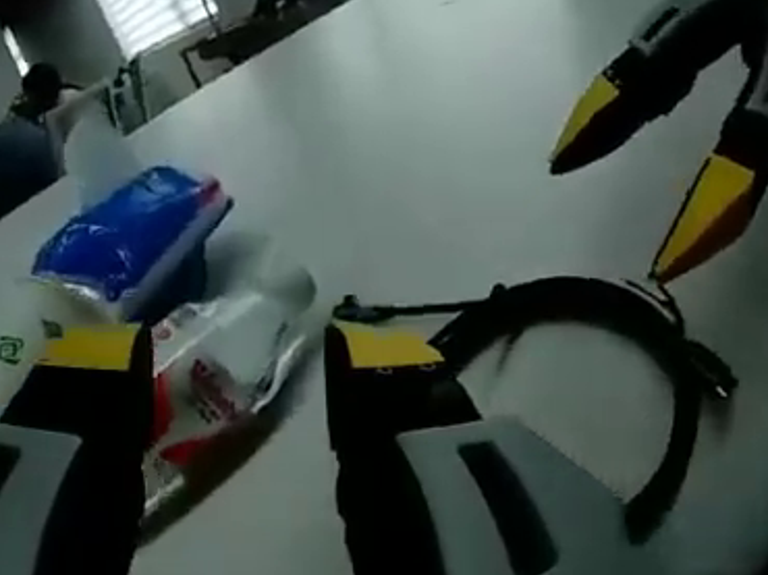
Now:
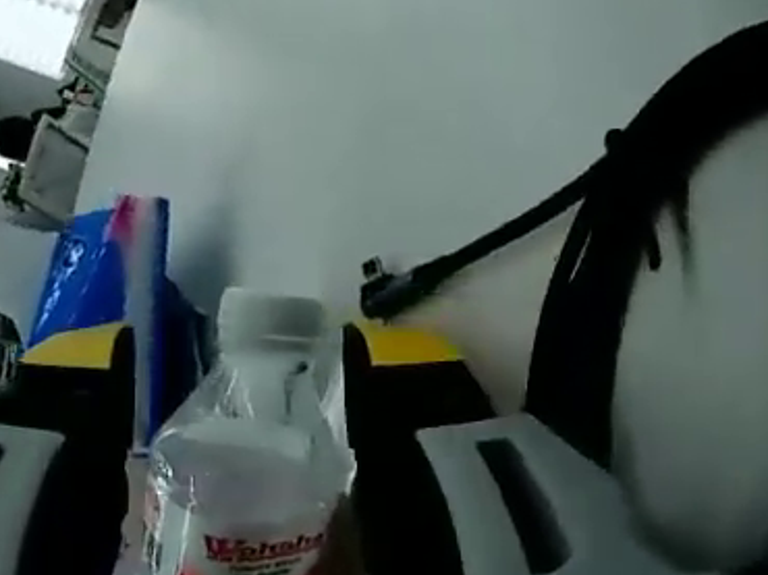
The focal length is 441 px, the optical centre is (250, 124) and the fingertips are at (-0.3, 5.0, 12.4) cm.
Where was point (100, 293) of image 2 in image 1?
[166, 217]
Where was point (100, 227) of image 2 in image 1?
[185, 183]
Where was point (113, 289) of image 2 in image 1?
[176, 221]
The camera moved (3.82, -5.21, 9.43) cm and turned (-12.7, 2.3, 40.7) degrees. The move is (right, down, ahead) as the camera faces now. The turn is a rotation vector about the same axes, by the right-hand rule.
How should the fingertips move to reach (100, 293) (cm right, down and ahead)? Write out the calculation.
Same point in image 1: (166, 217)
Lens distortion: too large to triangulate
Estimated depth ≈ 18.5 cm
Right of the camera ≈ -6.9 cm
Down from the camera ≈ 7.8 cm
From the fingertips = (right, down, depth) − fingertips = (-6.9, 7.8, 18.5) − (-0.3, 5.0, 12.4) = (-6.6, 2.8, 6.1) cm
Would the fingertips close on that exact spot? no
